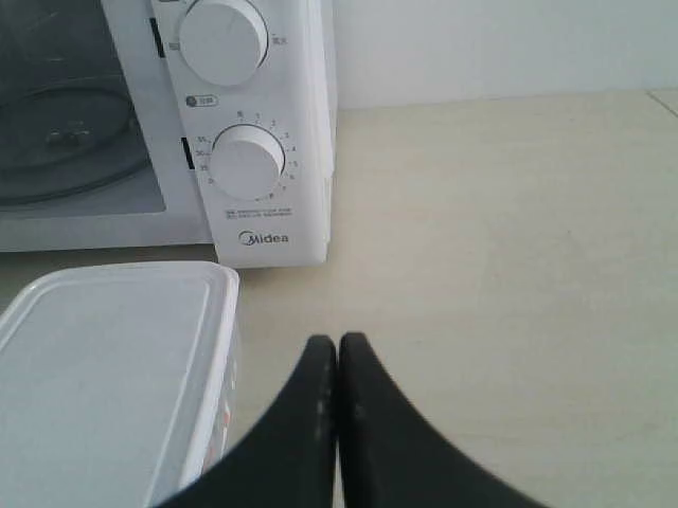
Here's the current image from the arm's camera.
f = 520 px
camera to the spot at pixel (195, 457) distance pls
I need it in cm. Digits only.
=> 22.8
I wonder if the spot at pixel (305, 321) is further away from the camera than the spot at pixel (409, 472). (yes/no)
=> Yes
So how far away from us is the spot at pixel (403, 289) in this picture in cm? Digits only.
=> 39.1
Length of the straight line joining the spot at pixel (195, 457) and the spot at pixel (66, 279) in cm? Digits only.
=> 16.3
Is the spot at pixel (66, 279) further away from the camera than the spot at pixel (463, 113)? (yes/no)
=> No
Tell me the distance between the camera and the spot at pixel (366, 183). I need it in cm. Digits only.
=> 52.1
